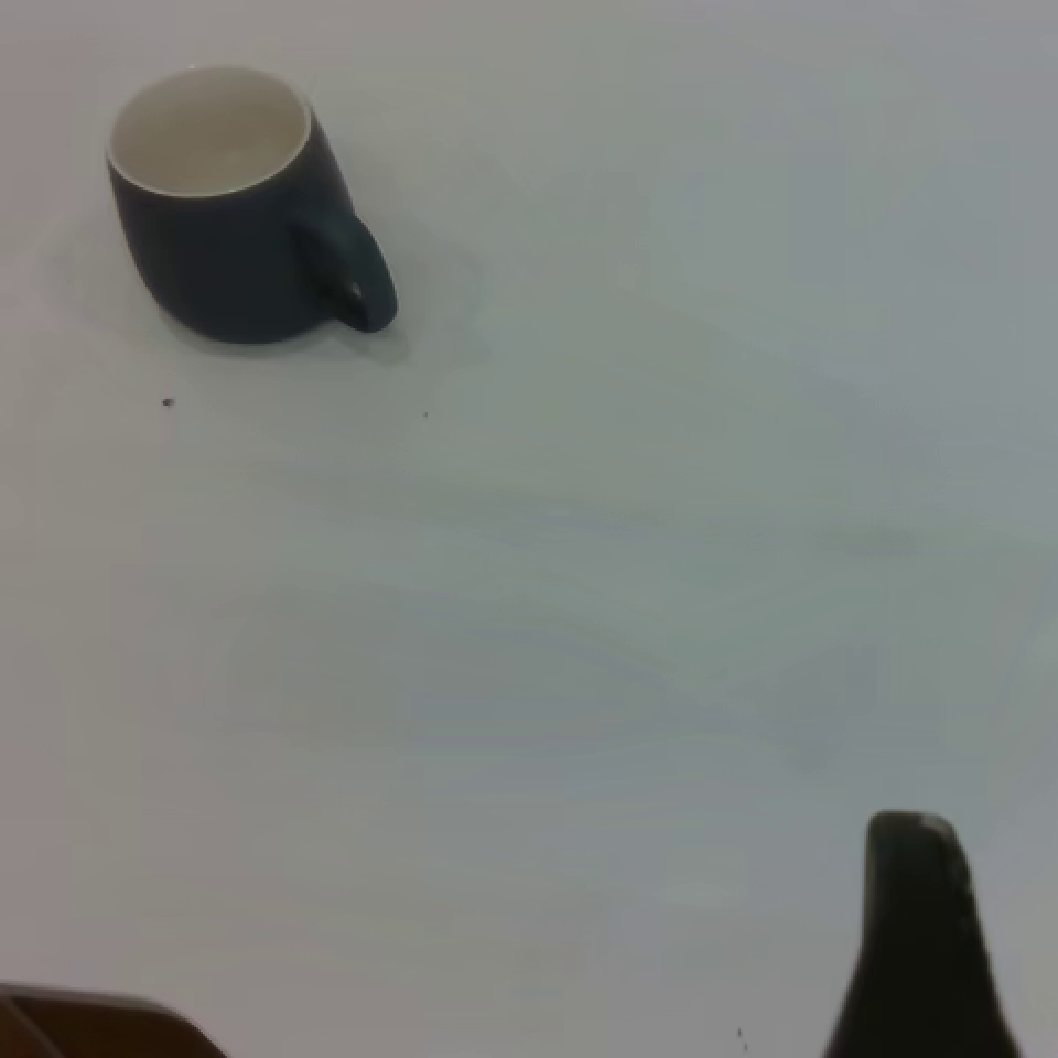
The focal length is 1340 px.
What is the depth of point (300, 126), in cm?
55.0
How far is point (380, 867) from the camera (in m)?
0.48
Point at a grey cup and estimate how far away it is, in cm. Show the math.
Location: (223, 245)
Edges: (136, 268), (340, 172)
Size in pixels = √((340 - 136)² + (268 - 172)²) = 225 px
Real size ≈ 9.4 cm
Distance from the camera = focal length · real size / size in pixels = 1340 · 9.4 / 225 = 56.0 cm
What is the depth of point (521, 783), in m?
0.50
